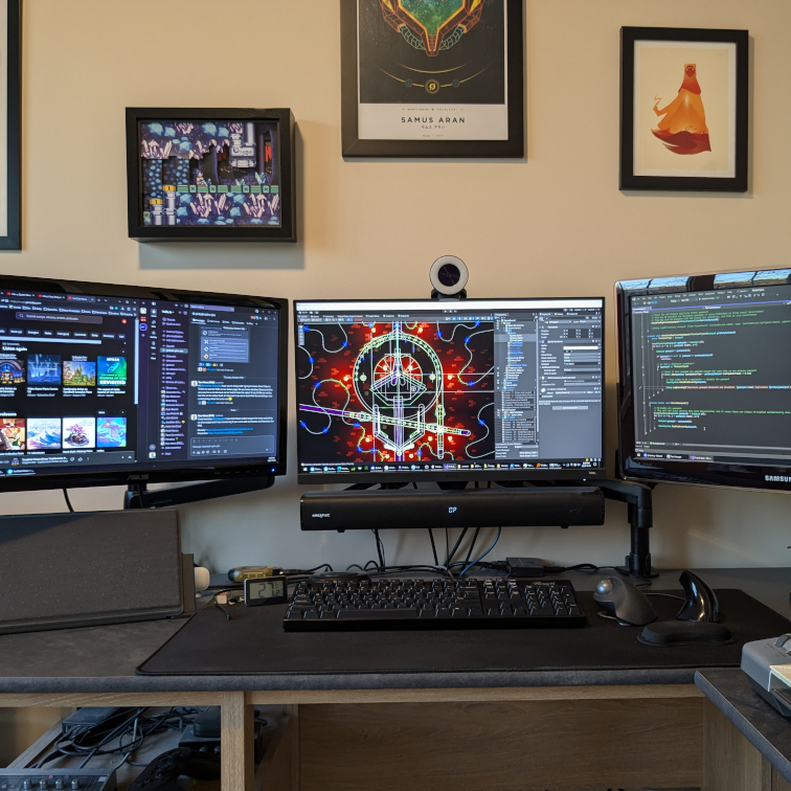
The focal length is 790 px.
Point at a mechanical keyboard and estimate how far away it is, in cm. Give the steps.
Position in the image: (431, 604)
Edges: (290, 606), (577, 604)
Size in pixels = sqrt((577 - 290)^2 + (606 - 604)^2) = 287 px
True size: about 42.4 cm
Depth = focal length * true size / size in pixels = 790 * 42.4 / 287 = 116.7 cm
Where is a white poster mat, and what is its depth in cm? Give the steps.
Position in the image: (663, 90)
Edges: (682, 41), (686, 175)
Size in pixels = sqrt((686 - 682)^2 + (175 - 41)^2) = 134 px
True size: about 26.9 cm
Depth = focal length * true size / size in pixels = 790 * 26.9 / 134 = 158.6 cm
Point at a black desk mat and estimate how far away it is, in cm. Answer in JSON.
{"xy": [447, 648], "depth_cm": 106.0}
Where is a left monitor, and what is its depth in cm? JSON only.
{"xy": [113, 383], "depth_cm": 124.3}
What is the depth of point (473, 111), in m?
1.56
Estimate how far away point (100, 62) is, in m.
1.54
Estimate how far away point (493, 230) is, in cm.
158.3
